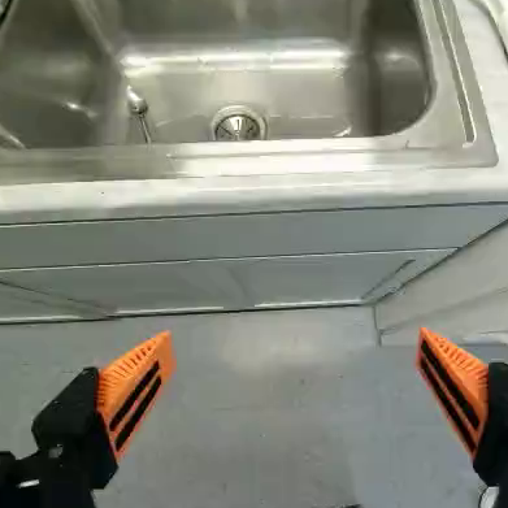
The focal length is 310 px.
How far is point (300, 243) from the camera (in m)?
0.46
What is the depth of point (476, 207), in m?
0.37
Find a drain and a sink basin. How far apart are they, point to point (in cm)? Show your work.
Drain: pixel (235, 124), depth ≈ 60.7 cm
Sink basin: pixel (140, 60), depth ≈ 60.8 cm
Difference across the image ≈ 22.9 cm
Depth difference = 60.8 - 60.7 = 0.1 cm
Total distance = sqrt(difference across the image^2 + depth difference^2) = sqrt(22.9^2 + 0.1^2) = 22.9 cm
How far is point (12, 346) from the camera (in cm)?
110.4
